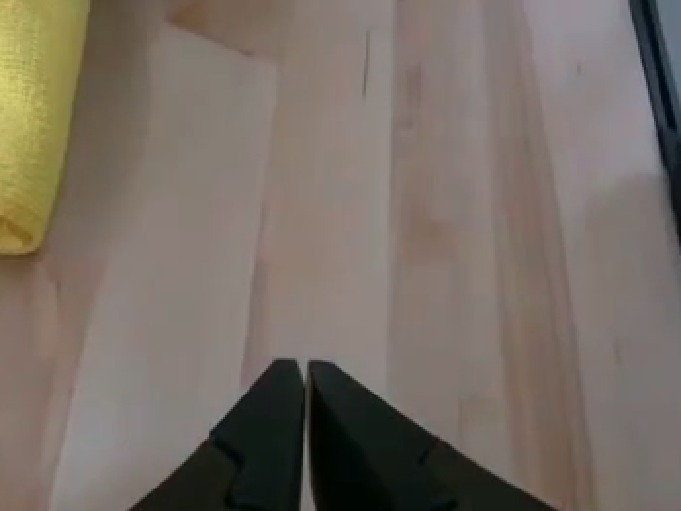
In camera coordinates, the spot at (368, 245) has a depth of 21.2 centimeters.
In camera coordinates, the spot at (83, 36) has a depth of 19.0 centimeters.
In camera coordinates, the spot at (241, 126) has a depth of 20.7 centimeters.
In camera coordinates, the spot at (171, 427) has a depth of 15.8 centimeters.
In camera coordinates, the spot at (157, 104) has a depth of 19.6 centimeters.
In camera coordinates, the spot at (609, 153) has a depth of 29.3 centimeters.
